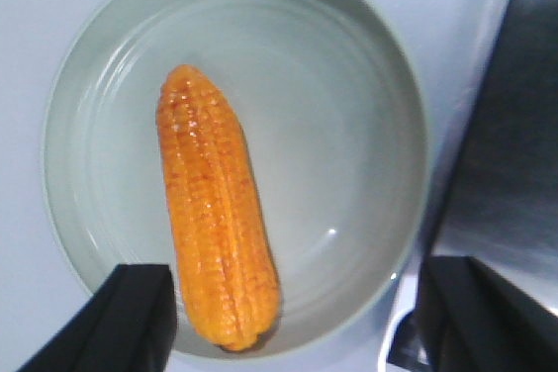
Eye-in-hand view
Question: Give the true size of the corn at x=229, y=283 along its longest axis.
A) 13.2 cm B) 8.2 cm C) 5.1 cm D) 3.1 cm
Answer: A

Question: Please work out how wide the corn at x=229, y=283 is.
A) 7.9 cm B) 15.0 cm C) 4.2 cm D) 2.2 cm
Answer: C

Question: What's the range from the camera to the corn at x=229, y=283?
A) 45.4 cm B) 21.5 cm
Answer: B

